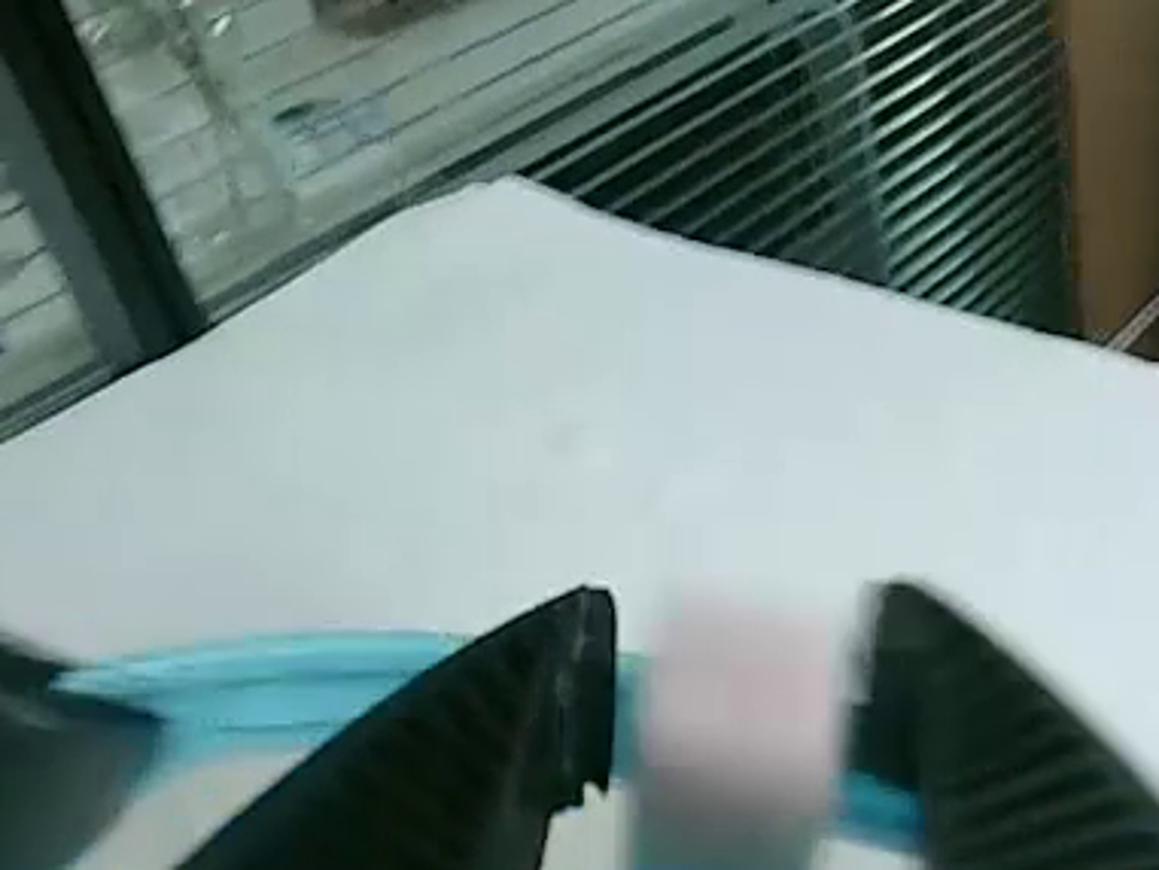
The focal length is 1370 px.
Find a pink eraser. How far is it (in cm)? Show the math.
Pixel: (746, 692)
Opposite edges: (640, 775), (834, 796)
Apparent span = sqrt((834 - 640)^2 + (796 - 775)^2) = 195 px
True span: about 1.9 cm
Distance from the camera = focal length * true span / apparent span = 1370 * 1.9 / 195 = 13.3 cm
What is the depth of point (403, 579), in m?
0.44
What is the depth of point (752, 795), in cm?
12.5
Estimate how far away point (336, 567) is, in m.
0.45
